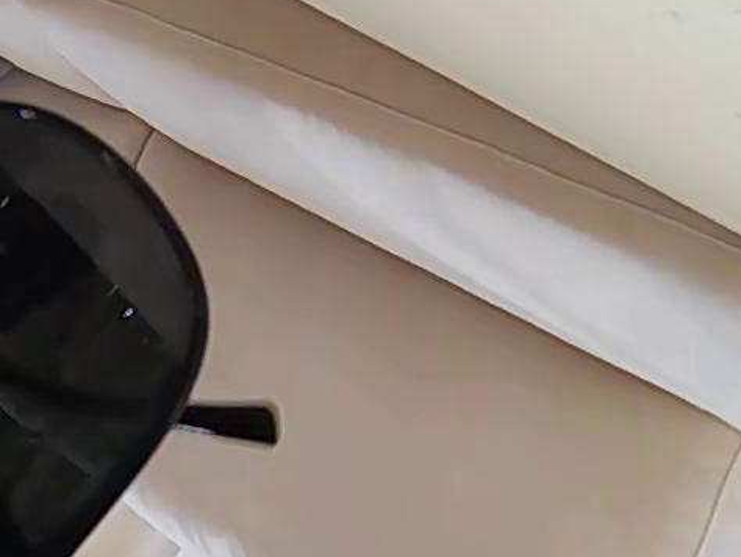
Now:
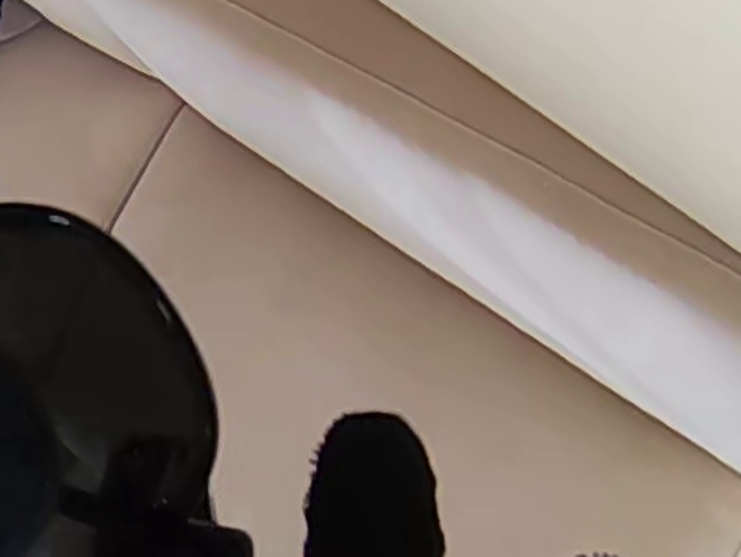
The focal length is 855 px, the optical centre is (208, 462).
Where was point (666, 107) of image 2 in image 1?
[597, 78]
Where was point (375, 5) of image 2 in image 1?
[321, 16]
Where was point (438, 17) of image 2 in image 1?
[380, 21]
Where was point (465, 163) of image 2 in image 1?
[420, 154]
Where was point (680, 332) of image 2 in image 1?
[641, 288]
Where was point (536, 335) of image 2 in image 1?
[506, 307]
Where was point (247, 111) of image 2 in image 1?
[212, 130]
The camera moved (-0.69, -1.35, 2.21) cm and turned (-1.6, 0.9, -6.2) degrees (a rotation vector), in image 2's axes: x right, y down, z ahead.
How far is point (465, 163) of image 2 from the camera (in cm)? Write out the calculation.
Match in image 1: (420, 154)
Lens distortion: small
Corrected for the turn = (420, 154) rotated by (1.6, -0.9, 6.2) degrees = (441, 152)
Disparity in x = 441 − 465 = -24 px
Pixels from centre = 441 − 208 = 233 px
Depth = (focal length × move right − pixels from centre × move ahead) ÷ disparity = (855 × (-0.69) − 233 × 2.21) ÷ (-24) = (-589.95 − 514.93) ÷ (-24) = -1104.88 ÷ (-24) = 46.0 cm
